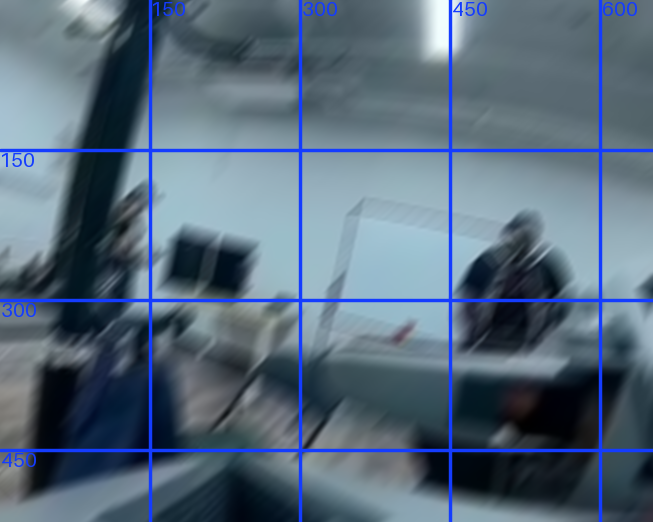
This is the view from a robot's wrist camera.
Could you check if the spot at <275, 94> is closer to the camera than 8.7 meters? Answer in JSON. {"answer": true}
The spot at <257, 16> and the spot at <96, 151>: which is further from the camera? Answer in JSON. {"answer": "spot at <257, 16>"}
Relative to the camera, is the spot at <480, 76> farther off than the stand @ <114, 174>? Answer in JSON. {"answer": true}
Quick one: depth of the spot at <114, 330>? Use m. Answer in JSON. {"answer_m": 0.29}
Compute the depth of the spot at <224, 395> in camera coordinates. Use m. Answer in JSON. {"answer_m": 2.93}
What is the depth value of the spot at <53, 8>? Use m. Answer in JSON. {"answer_m": 2.78}
